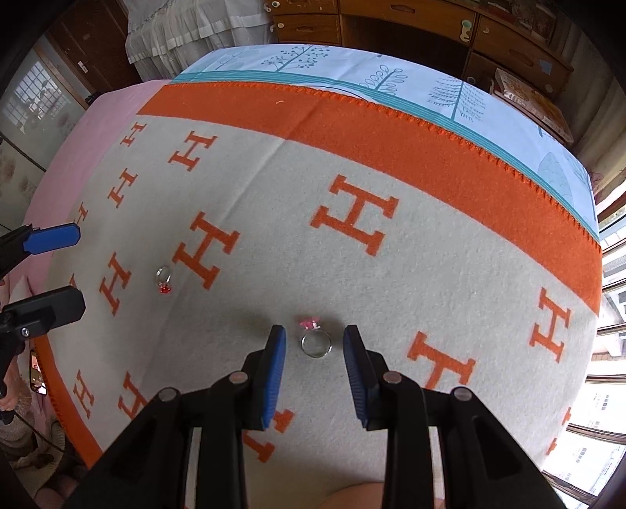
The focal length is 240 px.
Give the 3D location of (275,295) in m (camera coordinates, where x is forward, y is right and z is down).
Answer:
(0.142, -0.023, 0.016)

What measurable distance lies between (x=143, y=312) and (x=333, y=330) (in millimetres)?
148

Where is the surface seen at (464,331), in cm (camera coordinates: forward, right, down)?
(12.0, 9.1, 3.7)

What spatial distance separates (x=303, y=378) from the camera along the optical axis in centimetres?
12.7

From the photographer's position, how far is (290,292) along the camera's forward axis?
0.142 meters

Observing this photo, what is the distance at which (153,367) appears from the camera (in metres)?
0.141

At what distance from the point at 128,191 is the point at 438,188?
29.9 centimetres

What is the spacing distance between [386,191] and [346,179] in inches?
1.13

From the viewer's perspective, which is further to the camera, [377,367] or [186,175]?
[186,175]

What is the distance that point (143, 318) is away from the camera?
15.2 cm

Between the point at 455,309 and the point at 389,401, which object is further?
the point at 455,309

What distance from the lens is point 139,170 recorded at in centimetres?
20.2

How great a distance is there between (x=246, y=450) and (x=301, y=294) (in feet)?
0.363

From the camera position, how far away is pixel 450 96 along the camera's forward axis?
0.174m

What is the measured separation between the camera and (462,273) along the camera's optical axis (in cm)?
12.9

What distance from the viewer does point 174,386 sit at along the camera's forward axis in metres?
0.135

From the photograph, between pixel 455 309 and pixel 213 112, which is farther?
pixel 213 112
